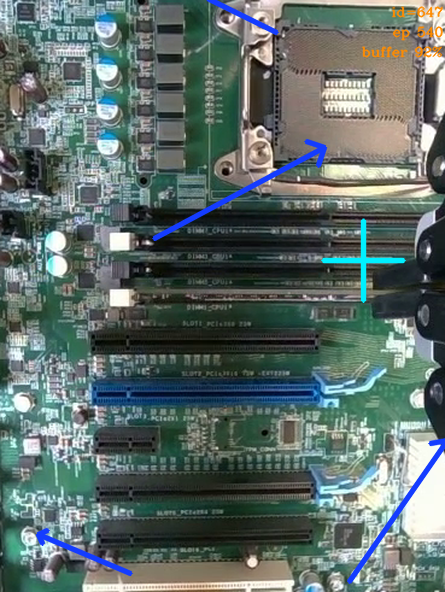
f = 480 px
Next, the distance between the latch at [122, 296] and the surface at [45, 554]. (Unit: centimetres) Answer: 11.9 centimeters.
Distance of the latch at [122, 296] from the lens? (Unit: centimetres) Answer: 17.3 centimeters.
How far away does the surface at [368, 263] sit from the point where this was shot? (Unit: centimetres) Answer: 19.5 centimeters.
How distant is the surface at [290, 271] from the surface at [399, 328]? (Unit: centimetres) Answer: 5.2 centimeters.
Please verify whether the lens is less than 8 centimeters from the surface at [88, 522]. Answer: No.
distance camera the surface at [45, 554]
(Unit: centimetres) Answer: 19.3 centimeters.
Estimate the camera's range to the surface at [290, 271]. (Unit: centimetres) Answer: 19.3 centimeters.
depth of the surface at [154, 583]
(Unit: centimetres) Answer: 18.3 centimeters.
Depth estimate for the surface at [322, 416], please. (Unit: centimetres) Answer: 19.9 centimeters.
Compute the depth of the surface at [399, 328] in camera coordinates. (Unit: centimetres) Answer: 19.9 centimeters.
